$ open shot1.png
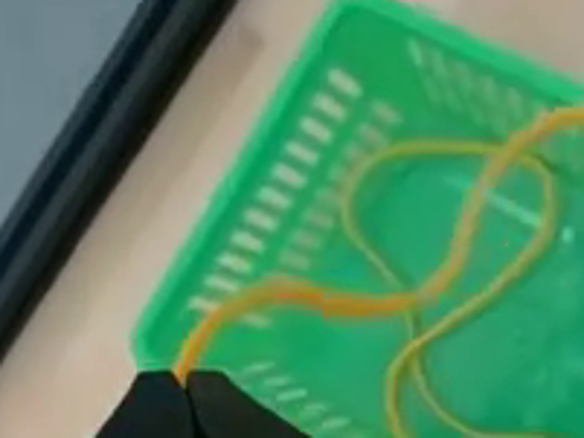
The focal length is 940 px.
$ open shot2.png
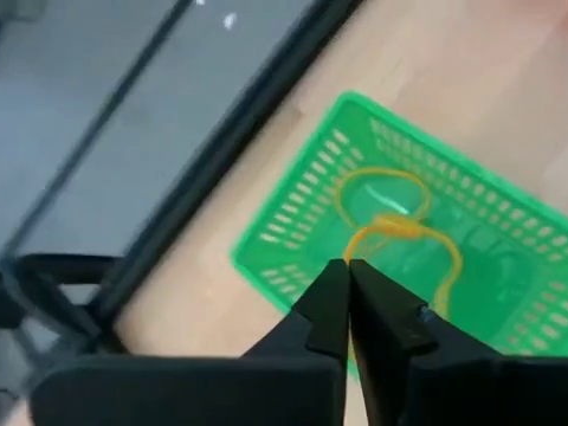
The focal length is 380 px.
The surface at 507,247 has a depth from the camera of 20.3 centimeters.
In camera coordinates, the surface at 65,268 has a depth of 32.9 centimeters.
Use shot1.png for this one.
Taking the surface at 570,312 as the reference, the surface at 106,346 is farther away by 5.3 centimeters.
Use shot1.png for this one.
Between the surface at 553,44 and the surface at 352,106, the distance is 5.9 centimeters.
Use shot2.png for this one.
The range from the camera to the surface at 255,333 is 26.1 centimeters.
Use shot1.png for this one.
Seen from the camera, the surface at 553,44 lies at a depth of 28.0 centimeters.
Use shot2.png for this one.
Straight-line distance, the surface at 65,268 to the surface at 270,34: 112.7 centimeters.
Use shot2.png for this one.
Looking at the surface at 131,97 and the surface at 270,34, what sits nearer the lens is the surface at 270,34.
